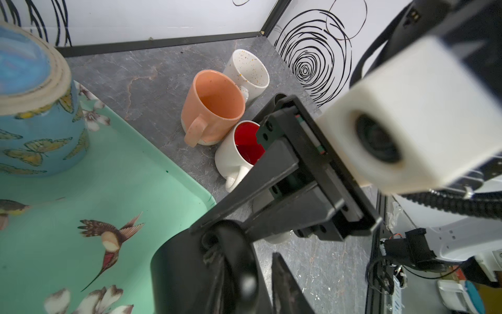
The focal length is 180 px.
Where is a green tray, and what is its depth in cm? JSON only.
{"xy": [124, 181], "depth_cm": 23.8}
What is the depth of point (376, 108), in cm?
5.4
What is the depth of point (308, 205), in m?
0.10
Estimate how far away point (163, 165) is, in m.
0.27
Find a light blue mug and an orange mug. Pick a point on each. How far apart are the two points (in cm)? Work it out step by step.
Light blue mug: at (44, 139), depth ≈ 15.5 cm
Orange mug: at (215, 102), depth ≈ 32.9 cm
Gap in the image plane ≈ 14.4 cm
Depth gap = 32.9 − 15.5 = 17.4 cm
Straight-line distance = √(gap in the image plane² + depth gap²) = √(14.4² + 17.4²) = 22.6 cm
